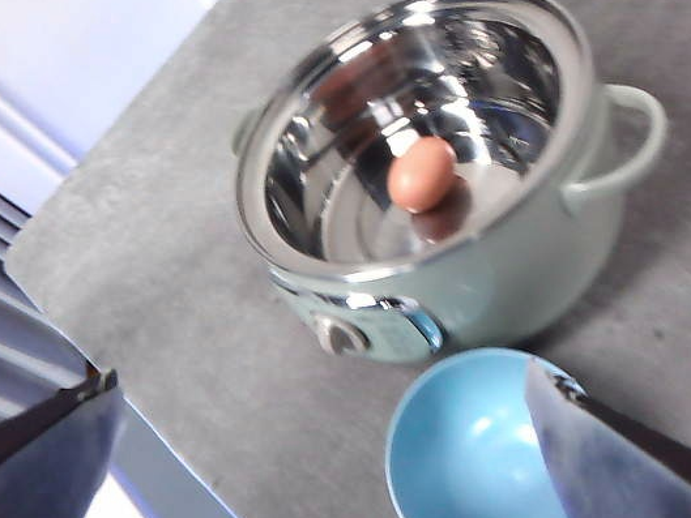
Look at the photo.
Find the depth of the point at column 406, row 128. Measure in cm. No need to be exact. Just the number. 46
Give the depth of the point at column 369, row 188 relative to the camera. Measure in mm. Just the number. 470
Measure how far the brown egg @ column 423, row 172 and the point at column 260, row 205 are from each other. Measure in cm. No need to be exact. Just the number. 11
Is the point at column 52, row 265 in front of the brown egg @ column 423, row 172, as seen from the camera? Nope.
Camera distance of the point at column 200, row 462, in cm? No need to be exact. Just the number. 47
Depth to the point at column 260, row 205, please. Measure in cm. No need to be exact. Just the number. 40
